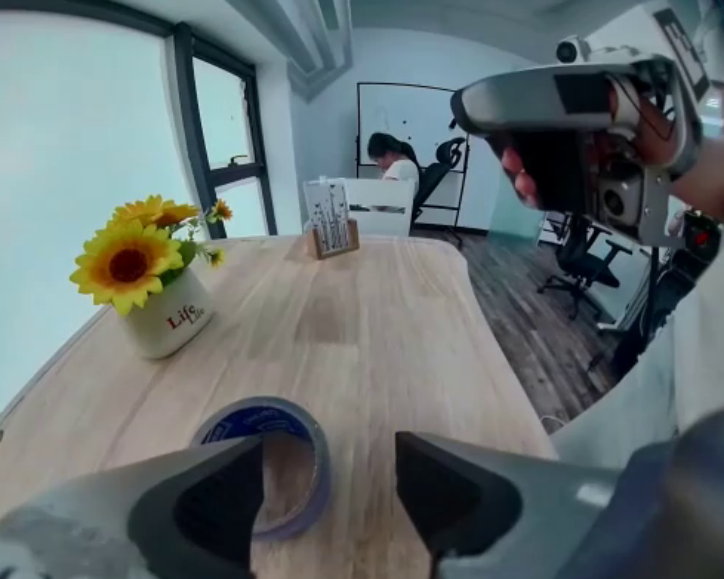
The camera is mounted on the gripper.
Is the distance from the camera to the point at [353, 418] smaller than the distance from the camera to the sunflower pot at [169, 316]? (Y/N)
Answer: Y
